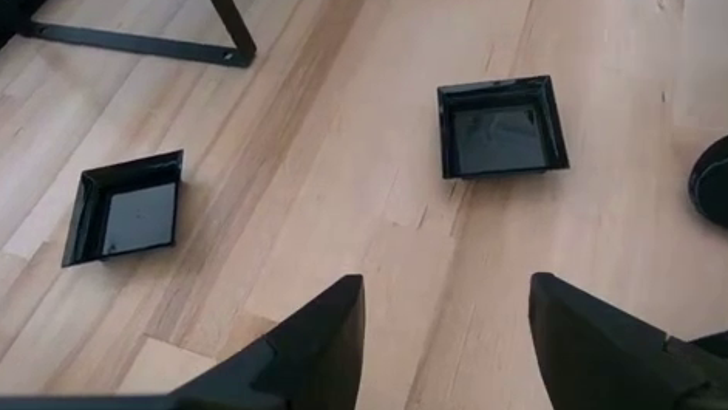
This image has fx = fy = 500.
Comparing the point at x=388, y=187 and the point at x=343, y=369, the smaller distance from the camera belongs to the point at x=343, y=369.
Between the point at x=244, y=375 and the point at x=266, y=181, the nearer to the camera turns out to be the point at x=244, y=375.
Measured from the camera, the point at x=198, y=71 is 35.3 centimeters away.
